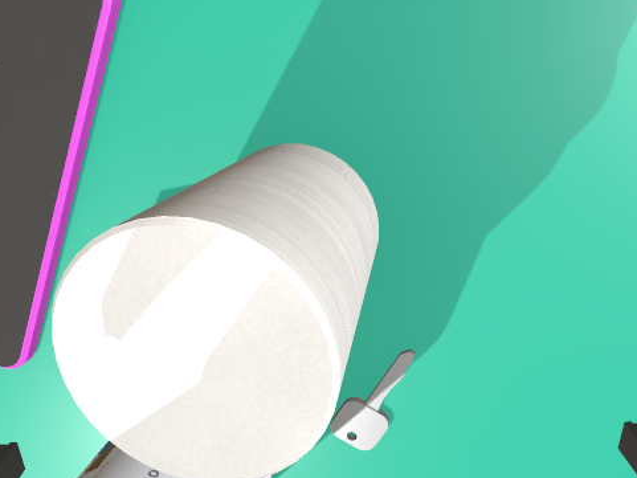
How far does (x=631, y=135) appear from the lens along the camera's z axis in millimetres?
151

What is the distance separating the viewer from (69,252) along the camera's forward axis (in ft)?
0.66

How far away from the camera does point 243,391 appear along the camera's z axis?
97 mm

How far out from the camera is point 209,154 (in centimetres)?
17.8

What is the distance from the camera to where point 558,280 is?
0.17 metres

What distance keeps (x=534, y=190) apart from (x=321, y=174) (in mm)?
68

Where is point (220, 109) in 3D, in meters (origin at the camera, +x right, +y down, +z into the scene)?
(-0.032, -0.042, 0.172)

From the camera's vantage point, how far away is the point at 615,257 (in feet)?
0.53

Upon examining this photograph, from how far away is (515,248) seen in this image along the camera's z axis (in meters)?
0.17

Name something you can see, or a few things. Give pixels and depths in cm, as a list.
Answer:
- cylinder (221, 315): 9.3 cm
- key (368, 411): 19.4 cm

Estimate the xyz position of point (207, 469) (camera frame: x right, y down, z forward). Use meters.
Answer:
(-0.022, 0.046, 0.105)

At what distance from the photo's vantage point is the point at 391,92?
0.526 feet
